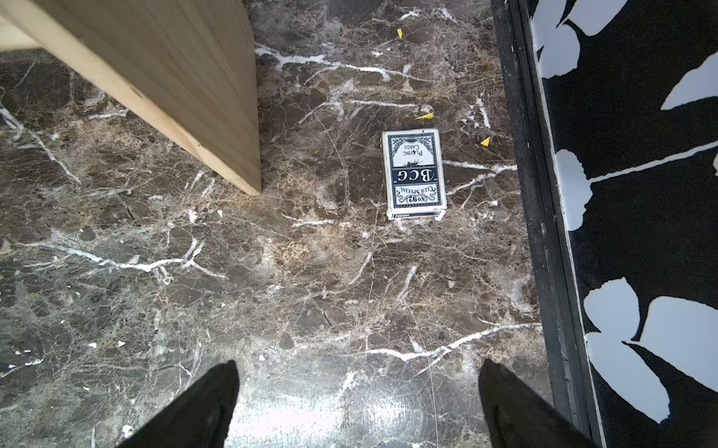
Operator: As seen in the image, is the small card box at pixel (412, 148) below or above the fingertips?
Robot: above
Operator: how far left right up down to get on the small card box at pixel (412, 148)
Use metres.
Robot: 0.063 m to the right; 0.038 m up
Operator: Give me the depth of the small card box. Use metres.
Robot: 0.288 m
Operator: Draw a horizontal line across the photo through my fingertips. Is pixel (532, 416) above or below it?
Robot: below
